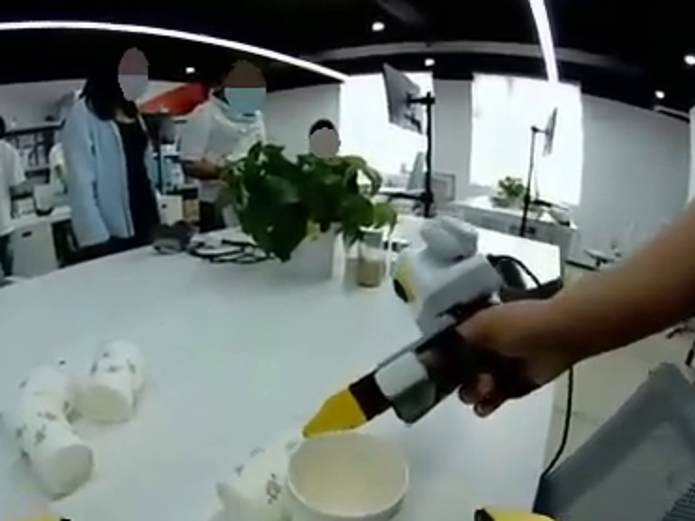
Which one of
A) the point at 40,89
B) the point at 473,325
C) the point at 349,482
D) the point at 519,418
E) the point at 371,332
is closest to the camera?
the point at 349,482

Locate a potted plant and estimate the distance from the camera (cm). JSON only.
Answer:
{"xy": [308, 207], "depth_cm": 81.1}

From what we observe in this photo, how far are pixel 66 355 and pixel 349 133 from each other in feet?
19.684

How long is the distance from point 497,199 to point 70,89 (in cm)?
569.9

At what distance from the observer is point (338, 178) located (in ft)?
2.699

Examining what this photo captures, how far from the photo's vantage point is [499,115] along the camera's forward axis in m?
5.342

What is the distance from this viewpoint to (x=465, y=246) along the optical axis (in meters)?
0.298

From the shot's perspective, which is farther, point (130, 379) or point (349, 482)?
point (130, 379)

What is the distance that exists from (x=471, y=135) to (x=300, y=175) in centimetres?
544.6

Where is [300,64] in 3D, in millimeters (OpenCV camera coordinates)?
(-579, -3081, 5631)

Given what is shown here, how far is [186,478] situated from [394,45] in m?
5.949

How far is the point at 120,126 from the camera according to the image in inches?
53.41

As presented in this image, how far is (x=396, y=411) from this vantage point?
0.273 meters

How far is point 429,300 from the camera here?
11.26 inches

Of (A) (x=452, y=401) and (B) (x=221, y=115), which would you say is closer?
(A) (x=452, y=401)

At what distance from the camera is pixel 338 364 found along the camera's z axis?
1.717 ft

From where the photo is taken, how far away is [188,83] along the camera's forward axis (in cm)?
570.2

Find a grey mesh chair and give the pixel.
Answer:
(654, 488)

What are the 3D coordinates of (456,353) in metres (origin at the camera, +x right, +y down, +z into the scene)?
(0.079, 0.062, 0.269)
